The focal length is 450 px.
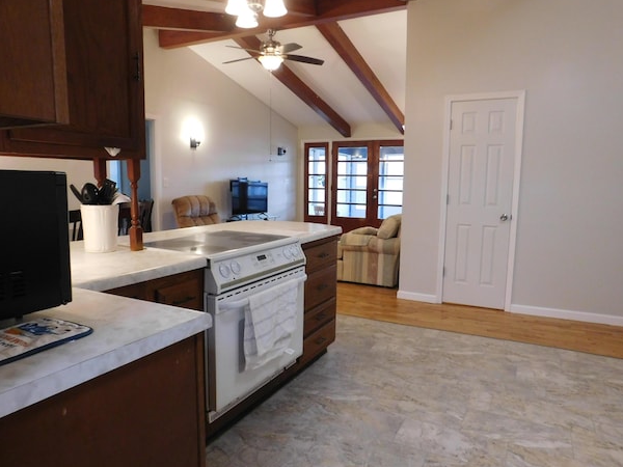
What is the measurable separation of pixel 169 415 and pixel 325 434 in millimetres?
1321

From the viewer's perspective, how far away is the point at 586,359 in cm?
321

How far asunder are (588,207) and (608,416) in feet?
7.22

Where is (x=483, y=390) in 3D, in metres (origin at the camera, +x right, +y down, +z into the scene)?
(1.05, 0.96, 2.73)

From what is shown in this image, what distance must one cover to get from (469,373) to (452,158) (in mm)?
2298

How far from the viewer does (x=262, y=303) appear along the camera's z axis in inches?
88.6

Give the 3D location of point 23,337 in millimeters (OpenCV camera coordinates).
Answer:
(-624, 226, 969)

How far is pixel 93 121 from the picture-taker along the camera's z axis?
5.54 feet

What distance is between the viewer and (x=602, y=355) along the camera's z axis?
3.29m

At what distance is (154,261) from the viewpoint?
75.8 inches

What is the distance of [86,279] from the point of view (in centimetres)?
153

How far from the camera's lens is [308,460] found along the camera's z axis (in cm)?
204

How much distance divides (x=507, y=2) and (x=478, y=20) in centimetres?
27

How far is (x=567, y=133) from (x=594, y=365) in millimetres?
2077

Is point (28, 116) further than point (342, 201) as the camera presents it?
No

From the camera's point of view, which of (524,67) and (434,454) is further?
(524,67)

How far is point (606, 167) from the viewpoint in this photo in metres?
3.93

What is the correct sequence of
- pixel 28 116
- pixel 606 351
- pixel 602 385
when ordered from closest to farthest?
pixel 28 116 → pixel 602 385 → pixel 606 351

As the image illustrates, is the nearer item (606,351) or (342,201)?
(606,351)

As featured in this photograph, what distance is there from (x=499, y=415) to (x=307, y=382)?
1123 millimetres

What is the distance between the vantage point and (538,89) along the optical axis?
13.4ft

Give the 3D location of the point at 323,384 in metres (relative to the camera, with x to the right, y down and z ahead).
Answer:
(0.07, 0.95, 2.79)

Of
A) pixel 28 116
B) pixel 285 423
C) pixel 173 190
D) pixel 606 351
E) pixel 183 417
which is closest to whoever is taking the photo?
pixel 28 116
